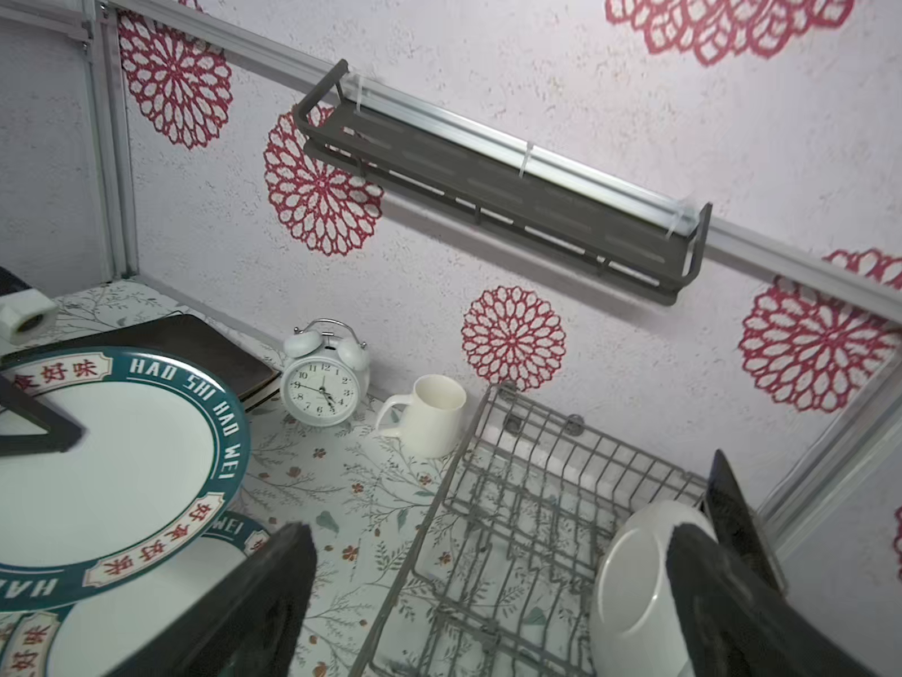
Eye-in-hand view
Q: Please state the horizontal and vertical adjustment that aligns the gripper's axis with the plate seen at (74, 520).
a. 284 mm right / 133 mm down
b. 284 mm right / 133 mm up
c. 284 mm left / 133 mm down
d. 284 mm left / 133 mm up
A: c
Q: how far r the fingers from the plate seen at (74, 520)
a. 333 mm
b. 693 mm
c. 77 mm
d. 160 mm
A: a
